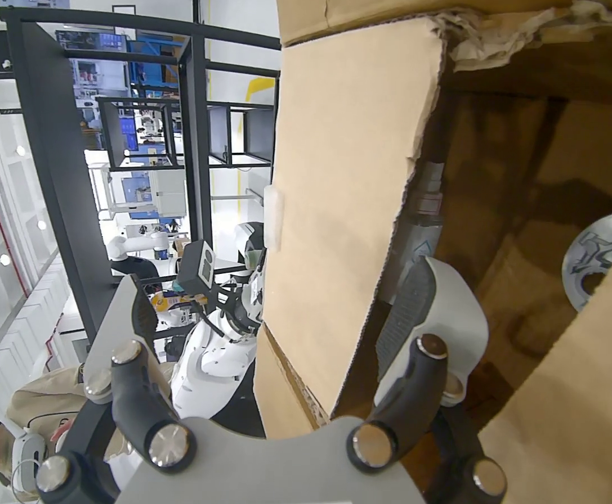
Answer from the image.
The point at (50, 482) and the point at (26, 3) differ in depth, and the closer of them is the point at (50, 482).
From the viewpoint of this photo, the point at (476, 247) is 22 centimeters away.
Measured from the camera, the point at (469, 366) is 8 centimeters away.
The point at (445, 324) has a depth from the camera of 8 centimeters.
